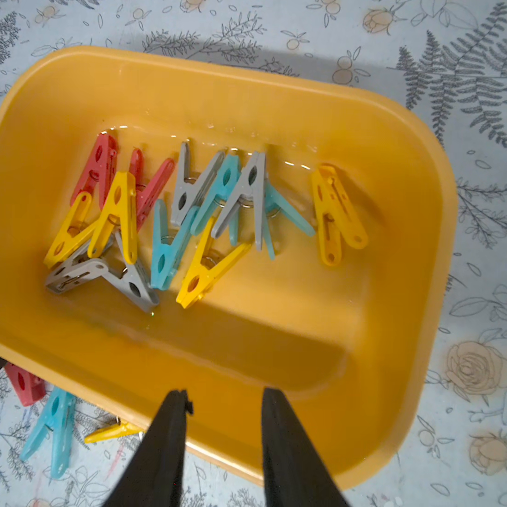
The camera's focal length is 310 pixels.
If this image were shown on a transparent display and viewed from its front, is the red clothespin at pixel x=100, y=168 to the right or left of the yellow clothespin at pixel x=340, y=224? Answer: Left
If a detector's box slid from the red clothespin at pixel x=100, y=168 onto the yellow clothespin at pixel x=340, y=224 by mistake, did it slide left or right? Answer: Right
